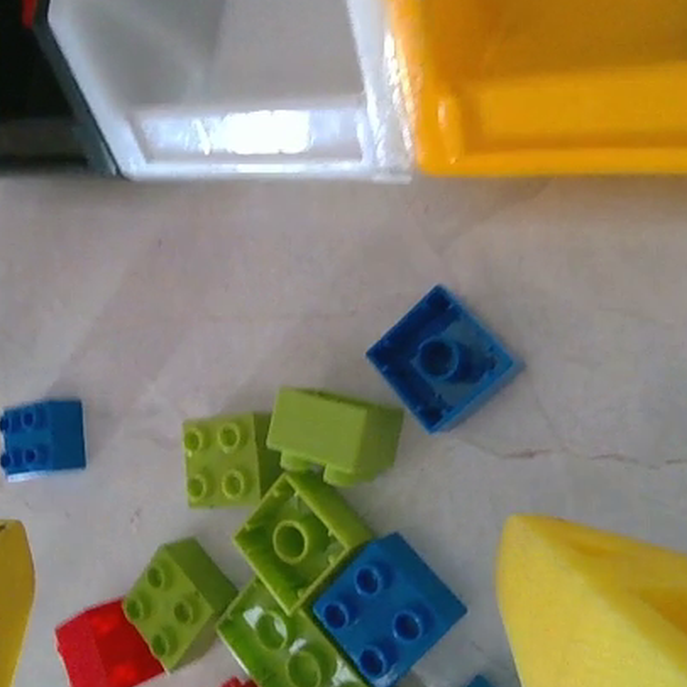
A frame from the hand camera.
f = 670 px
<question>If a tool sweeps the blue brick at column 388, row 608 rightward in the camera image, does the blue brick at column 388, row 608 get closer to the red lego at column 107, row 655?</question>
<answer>no</answer>
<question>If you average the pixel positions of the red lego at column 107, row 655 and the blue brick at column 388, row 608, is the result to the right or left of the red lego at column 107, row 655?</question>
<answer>right</answer>
